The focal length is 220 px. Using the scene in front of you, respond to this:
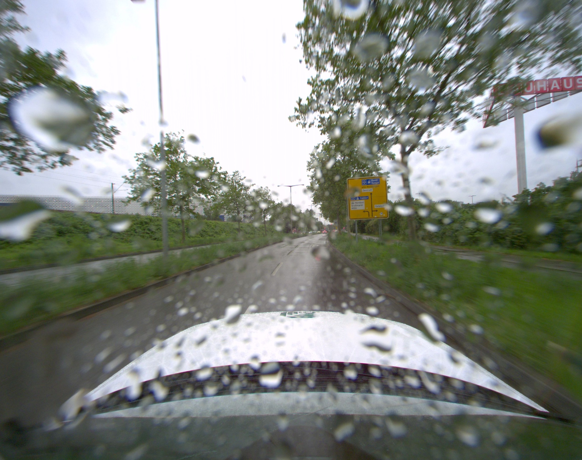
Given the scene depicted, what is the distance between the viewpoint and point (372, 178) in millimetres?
16124

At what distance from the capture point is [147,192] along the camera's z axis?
68.2 feet

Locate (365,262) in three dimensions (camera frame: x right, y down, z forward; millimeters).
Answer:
(2621, 1262, 8123)

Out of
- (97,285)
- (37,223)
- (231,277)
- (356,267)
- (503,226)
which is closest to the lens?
(97,285)

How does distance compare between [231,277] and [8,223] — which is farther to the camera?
[8,223]

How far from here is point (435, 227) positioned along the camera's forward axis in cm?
1842

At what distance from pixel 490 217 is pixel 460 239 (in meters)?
2.32

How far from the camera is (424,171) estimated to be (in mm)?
14746

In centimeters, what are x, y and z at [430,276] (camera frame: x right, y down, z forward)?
(269, 94, 433)

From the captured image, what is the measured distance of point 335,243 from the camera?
1714 cm

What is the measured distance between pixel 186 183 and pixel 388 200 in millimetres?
16933

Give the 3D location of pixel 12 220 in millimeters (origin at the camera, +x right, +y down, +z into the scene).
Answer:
(-31709, -859, 24455)

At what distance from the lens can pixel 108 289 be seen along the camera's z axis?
15.6 feet

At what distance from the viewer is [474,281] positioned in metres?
4.15

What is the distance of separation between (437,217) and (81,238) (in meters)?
40.6

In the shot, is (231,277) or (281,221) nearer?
(231,277)

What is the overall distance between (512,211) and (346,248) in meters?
9.66

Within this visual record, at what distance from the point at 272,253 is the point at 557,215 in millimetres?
14310

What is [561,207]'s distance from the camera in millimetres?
10370

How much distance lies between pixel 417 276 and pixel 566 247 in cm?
1074

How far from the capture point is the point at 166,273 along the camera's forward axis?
6.62 metres

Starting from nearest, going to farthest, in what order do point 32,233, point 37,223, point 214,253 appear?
point 214,253 < point 32,233 < point 37,223

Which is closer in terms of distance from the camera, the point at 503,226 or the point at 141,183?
the point at 503,226
